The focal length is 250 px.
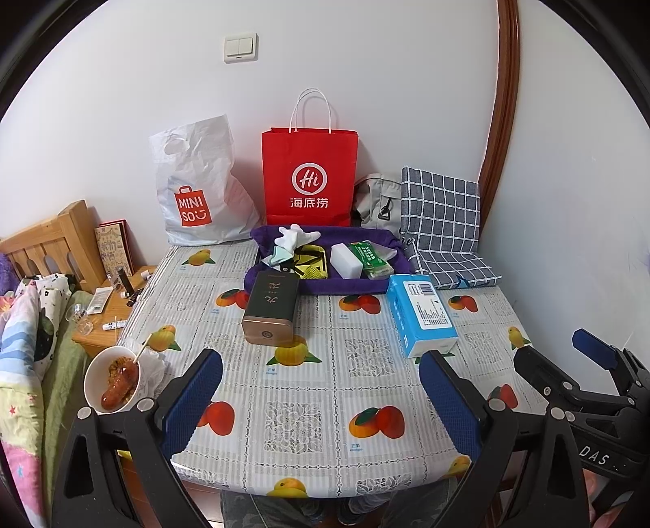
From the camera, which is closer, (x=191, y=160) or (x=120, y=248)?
(x=191, y=160)

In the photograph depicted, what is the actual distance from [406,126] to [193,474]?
90.5 centimetres

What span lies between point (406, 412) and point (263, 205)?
64.1cm

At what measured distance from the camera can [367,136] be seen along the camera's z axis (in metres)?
0.616

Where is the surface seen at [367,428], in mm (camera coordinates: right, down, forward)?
(65, 207, 306)

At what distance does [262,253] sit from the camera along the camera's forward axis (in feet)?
1.819

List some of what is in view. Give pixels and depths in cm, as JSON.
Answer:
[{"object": "grey bag", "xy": [378, 199], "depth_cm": 63.5}, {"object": "red paper bag", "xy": [310, 179], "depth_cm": 57.3}, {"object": "white sponge block", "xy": [346, 260], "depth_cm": 50.7}, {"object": "fruit-print table", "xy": [305, 406], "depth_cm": 32.9}, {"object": "white glove", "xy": [295, 238], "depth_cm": 49.0}, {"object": "blue tissue pack", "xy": [421, 313], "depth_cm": 40.0}]

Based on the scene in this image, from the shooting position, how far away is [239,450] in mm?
268

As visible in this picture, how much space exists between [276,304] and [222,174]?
31.4cm

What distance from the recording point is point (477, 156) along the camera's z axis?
2.129 ft

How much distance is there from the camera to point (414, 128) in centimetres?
59.9

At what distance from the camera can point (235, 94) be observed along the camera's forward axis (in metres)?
0.497

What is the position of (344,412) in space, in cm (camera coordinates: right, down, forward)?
(3.4, 18.9, 32.6)

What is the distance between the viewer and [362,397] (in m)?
0.345

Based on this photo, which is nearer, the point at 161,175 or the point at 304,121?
the point at 161,175

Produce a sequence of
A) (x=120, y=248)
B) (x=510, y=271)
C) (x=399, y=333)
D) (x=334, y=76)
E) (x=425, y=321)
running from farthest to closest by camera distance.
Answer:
(x=120, y=248), (x=510, y=271), (x=334, y=76), (x=399, y=333), (x=425, y=321)

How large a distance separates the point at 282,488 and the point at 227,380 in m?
0.185

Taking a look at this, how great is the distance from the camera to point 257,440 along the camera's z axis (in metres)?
0.283
